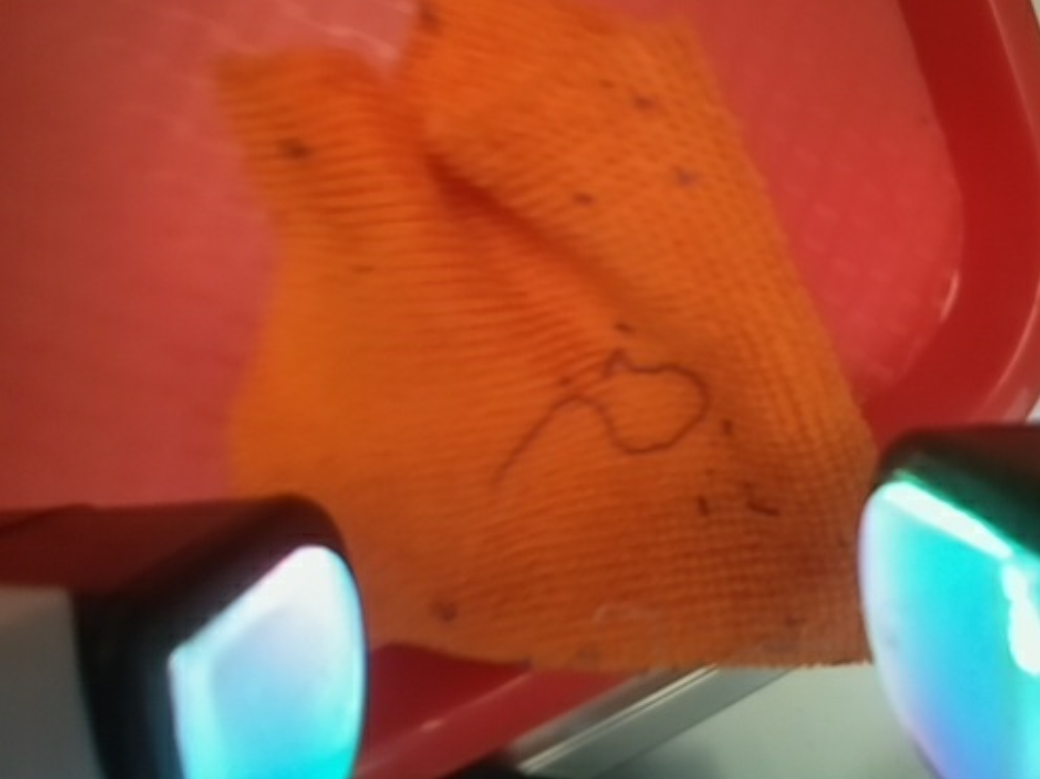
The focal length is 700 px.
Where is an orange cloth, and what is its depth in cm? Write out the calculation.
Position in the image: (545, 374)
Edge pixels: (265, 326), (811, 309)
Size in the image = sqrt((811 - 265)^2 + (326 - 309)^2) = 546 px
Actual size: about 7.8 cm
Depth = focal length * actual size / size in the image = 700 * 7.8 / 546 = 10.0 cm
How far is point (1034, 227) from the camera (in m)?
0.131
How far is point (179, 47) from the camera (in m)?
0.107
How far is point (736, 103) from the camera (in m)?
0.130
